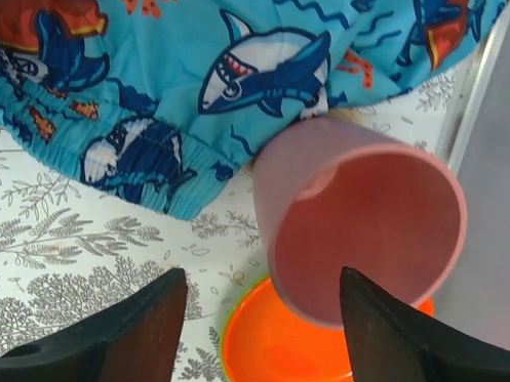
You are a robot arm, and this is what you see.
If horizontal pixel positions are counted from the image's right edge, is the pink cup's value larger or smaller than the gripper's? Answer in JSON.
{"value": "smaller"}
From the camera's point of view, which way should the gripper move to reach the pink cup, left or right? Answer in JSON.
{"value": "right"}
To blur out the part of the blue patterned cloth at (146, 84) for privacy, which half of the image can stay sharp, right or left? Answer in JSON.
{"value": "right"}
